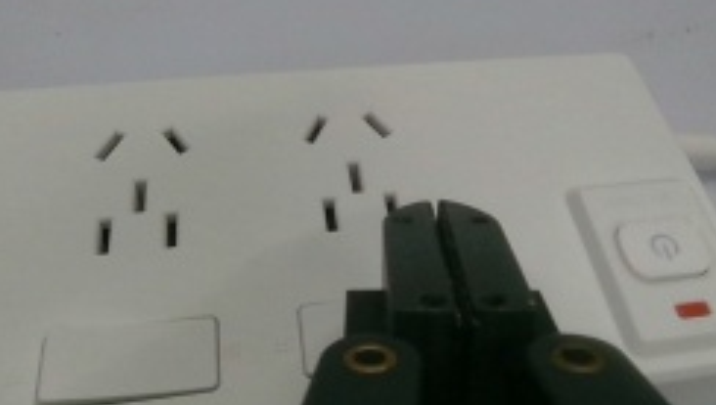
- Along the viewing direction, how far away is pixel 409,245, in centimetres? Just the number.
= 9
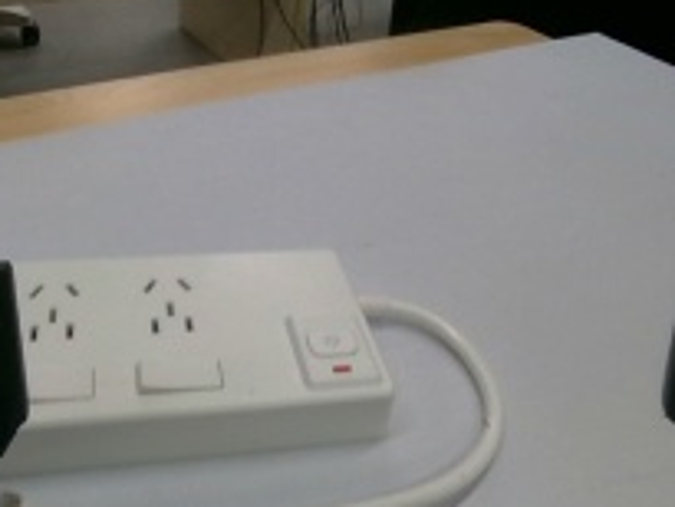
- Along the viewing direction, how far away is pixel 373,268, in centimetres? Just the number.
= 36
